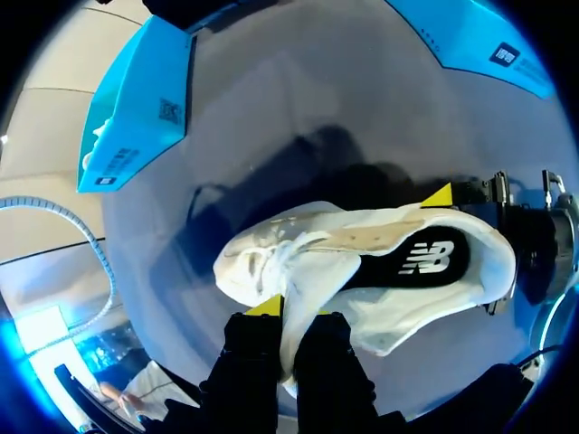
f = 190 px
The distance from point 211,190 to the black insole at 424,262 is 27.6 centimeters.
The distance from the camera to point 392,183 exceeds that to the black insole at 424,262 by 3.6 centimeters.
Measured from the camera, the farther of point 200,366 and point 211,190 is point 200,366.
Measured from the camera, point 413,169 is 16.9 centimeters away.
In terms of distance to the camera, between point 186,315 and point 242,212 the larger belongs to point 186,315.
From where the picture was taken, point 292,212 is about 19.3 centimeters away.
